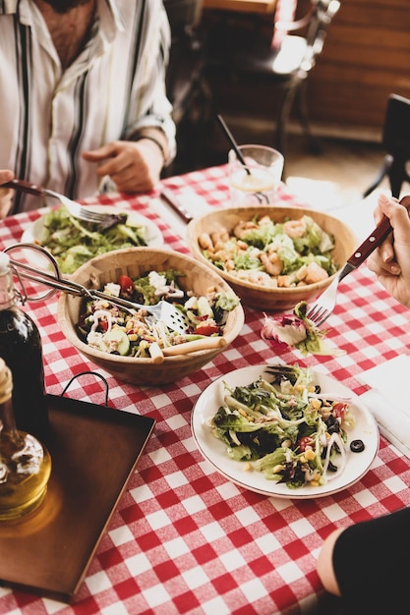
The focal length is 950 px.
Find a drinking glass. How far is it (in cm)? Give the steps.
Location: (255, 175)
Endpoints: (242, 206), (265, 146)
Apparent size = √((265 - 242)² + (206 - 146)²) = 64 px
Real size ≈ 10.6 cm
Depth = focal length · real size / apparent size = 950 · 10.6 / 64 = 157.3 cm
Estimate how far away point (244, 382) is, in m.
1.171
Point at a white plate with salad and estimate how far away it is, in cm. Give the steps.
Location: (272, 485)
Endpoints: (192, 422), (377, 450)
Apparent size = √((377 - 192)² + (450 - 422)²) = 187 px
Real size ≈ 21.6 cm
Depth = focal length · real size / apparent size = 950 · 21.6 / 187 = 109.7 cm
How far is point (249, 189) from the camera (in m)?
1.534
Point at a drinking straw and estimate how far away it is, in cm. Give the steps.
Location: (232, 142)
Endpoints: (217, 115), (250, 174)
Apparent size = √((250 - 217)² + (174 - 115)²) = 68 px
Real size ≈ 10.6 cm
Depth = focal length · real size / apparent size = 950 · 10.6 / 68 = 148.1 cm
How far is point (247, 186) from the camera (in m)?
1.542
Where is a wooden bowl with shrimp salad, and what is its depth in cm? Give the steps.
Location: (265, 256)
Endpoints: (189, 243), (344, 260)
Apparent size = √((344 - 189)² + (260 - 243)²) = 156 px
Real size ≈ 22.5 cm
Depth = focal length · real size / apparent size = 950 · 22.5 / 156 = 137.0 cm
